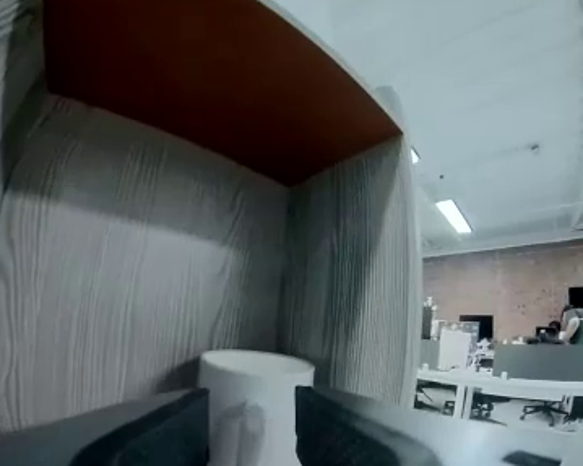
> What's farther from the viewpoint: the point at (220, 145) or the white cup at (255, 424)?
the point at (220, 145)
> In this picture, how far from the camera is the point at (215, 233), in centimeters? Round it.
roughly 21 cm
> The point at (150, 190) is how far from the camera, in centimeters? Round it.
roughly 17 cm
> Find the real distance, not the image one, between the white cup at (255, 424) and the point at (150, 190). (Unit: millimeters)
roughly 179 mm
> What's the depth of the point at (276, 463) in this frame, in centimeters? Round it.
roughly 11 cm
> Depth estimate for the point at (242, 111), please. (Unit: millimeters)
roughly 173 mm
